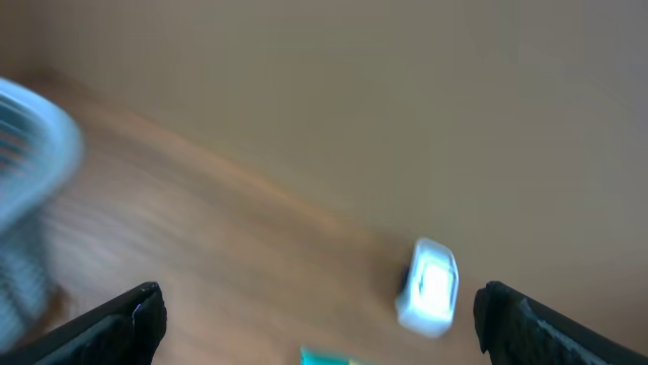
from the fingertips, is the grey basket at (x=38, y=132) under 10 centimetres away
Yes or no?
no
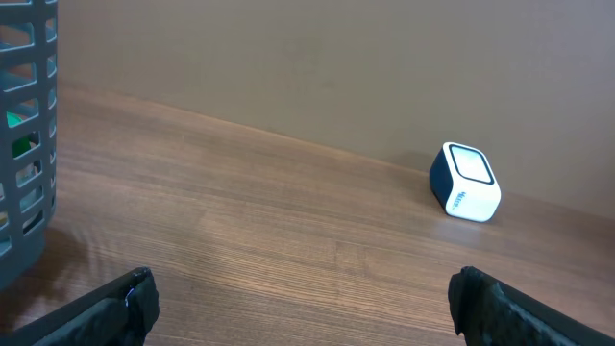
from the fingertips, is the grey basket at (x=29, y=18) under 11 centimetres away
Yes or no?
no
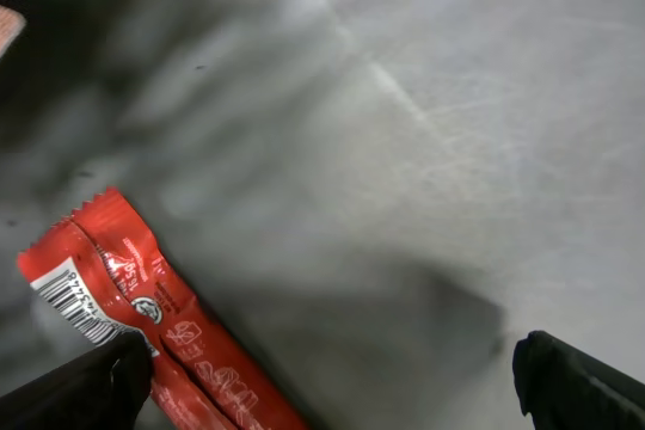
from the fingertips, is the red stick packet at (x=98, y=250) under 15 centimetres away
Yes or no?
yes
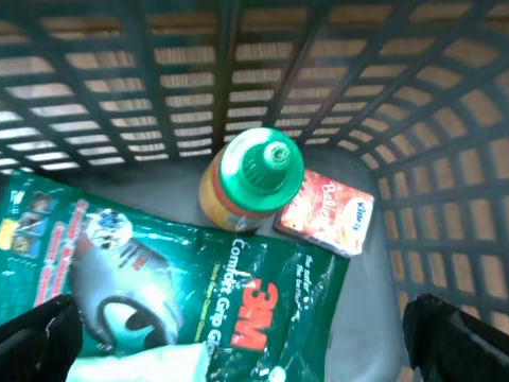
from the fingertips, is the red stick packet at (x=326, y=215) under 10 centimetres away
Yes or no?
no
